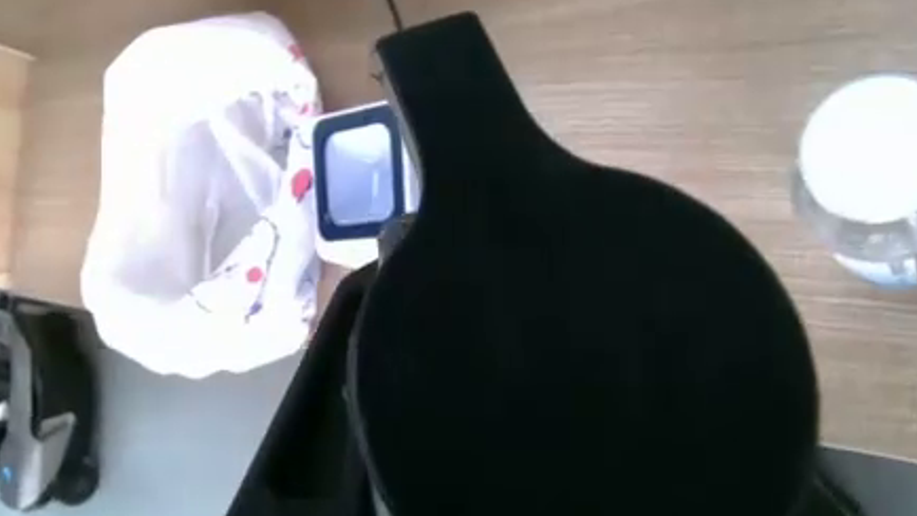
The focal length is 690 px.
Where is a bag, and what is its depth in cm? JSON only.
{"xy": [193, 252], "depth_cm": 68.9}
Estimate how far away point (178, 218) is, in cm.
69.0
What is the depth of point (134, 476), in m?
2.16
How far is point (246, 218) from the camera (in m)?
0.65
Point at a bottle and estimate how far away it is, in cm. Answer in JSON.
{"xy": [892, 182], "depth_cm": 19.1}
